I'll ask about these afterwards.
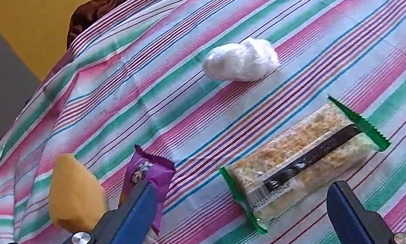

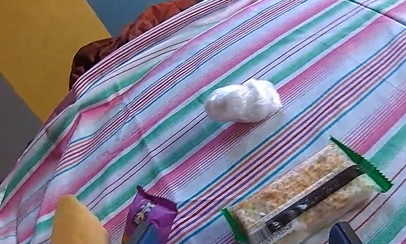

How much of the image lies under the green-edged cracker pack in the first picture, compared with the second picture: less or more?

More

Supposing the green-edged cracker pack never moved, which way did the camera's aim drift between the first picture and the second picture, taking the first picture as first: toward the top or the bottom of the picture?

The top

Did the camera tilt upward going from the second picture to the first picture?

No

